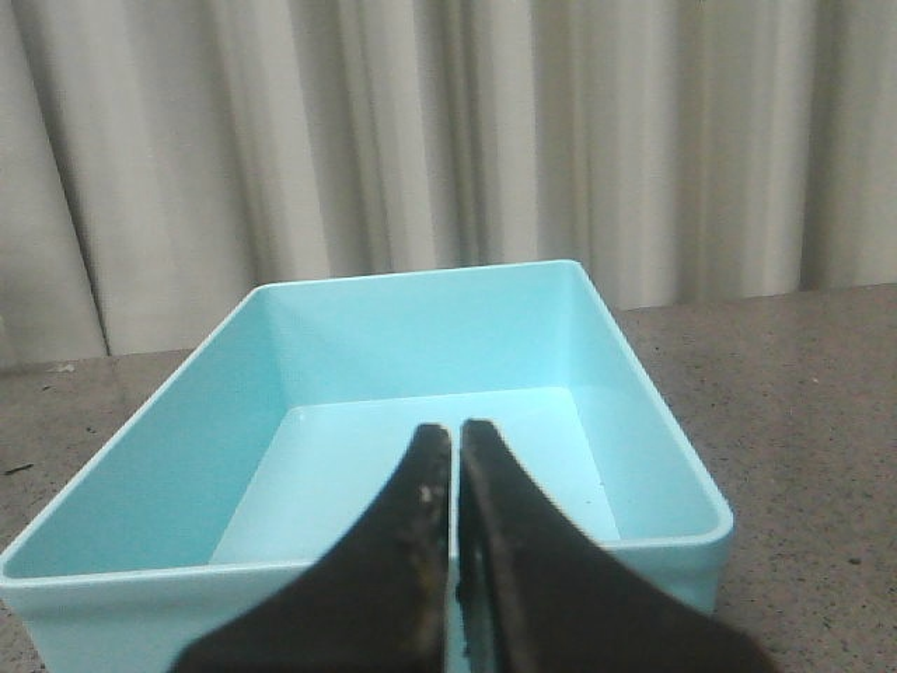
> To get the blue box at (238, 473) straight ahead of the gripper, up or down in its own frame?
Down
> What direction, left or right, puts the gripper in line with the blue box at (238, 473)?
Left
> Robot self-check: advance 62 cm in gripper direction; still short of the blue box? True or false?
False
